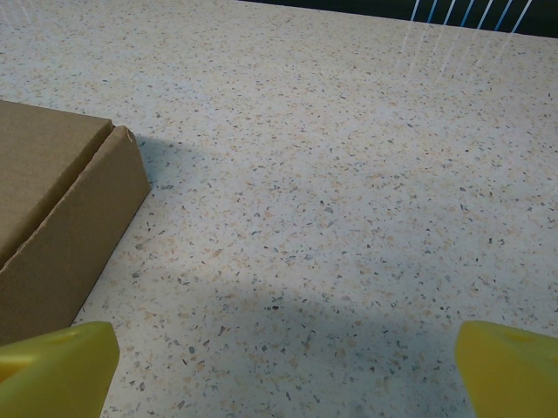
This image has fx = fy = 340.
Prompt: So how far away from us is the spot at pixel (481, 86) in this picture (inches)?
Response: 11.5 in.

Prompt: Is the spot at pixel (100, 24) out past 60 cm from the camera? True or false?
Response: False.

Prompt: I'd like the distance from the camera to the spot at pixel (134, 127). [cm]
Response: 24.8 cm.

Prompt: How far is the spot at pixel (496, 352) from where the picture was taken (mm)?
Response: 77 mm.

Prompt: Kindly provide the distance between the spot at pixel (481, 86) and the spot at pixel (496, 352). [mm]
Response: 286 mm.

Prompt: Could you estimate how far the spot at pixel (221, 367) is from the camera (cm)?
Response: 15.1 cm.

